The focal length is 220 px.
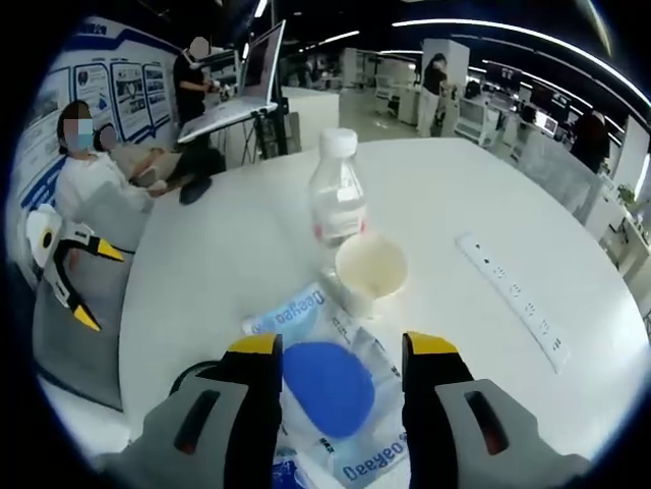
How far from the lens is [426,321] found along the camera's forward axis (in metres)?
0.226

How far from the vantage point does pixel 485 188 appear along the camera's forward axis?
1.498 ft

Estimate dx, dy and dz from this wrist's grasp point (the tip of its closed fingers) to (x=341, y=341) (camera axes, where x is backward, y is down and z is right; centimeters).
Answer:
(-7.5, 5.1, -0.8)

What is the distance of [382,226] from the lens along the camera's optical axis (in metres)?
0.347

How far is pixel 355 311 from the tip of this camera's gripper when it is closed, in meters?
0.077

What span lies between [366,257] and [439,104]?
3.675 metres

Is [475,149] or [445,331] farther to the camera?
[475,149]

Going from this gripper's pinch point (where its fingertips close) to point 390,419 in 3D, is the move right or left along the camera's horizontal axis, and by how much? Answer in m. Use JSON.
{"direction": "right", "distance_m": 0.036}

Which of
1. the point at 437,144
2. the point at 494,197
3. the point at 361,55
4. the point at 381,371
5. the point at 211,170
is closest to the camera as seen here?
the point at 381,371

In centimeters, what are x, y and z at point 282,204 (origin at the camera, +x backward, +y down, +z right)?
(-39.3, -6.3, -10.4)

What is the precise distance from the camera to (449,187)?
447mm

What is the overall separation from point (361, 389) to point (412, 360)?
0.122 metres

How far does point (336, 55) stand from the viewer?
12.235 feet

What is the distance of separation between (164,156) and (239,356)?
5.917 feet

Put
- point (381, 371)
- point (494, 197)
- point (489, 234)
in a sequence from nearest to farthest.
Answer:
point (381, 371), point (489, 234), point (494, 197)

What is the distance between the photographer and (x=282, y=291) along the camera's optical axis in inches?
10.19

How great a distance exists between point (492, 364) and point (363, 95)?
5360 mm

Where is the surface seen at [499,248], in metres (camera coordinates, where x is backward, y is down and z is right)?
(-0.308, 0.018, 0.292)

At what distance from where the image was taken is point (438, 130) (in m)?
3.061

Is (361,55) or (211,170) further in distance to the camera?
(361,55)

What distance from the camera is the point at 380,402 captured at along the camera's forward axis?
153mm

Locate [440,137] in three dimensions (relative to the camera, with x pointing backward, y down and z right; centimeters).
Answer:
(-302.1, -168.4, 172.1)

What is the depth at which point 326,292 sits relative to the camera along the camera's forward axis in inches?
9.30

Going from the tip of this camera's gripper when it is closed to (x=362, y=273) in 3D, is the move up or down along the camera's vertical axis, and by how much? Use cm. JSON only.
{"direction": "up", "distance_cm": 2.4}

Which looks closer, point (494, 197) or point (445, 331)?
point (445, 331)

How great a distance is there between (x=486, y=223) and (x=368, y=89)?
534.2 cm

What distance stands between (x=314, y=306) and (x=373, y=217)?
19.5 centimetres
